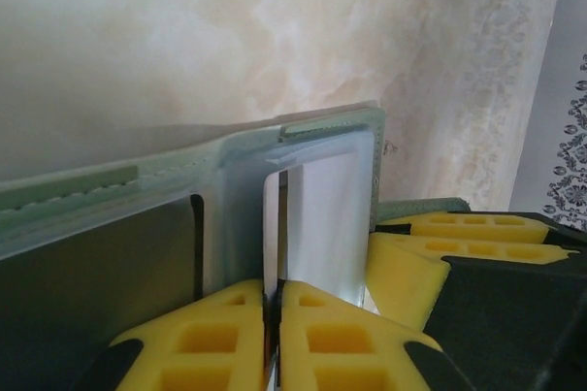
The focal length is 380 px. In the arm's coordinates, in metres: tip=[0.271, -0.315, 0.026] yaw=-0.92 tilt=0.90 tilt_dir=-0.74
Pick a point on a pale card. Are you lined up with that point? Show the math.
Pale card: at (310, 227)
Going straight down, the gripper lands at: (242, 284)
Error right in the picture ≈ 0.028 m
Error up in the picture ≈ 0.006 m
Picture right, in the arm's axes = (cos(yaw), sin(yaw)) = (cos(-0.92), sin(-0.92)) = (0.606, -0.796)
Picture up, in the arm's axes = (-sin(yaw), cos(yaw)) = (0.796, 0.606)
Move = error right × picture right + error up × picture up = 0.028 × (0.606, -0.796) + 0.006 × (0.796, 0.606) = (0.022, -0.019) m
Goal = tip + move = (0.271, -0.315) + (0.022, -0.019) = (0.293, -0.334) m
Length of the move = √(0.022² + (-0.019)²) = 0.029 m
Lined up (within 0.02 m)? 0.029 ≥ 0.02, so no
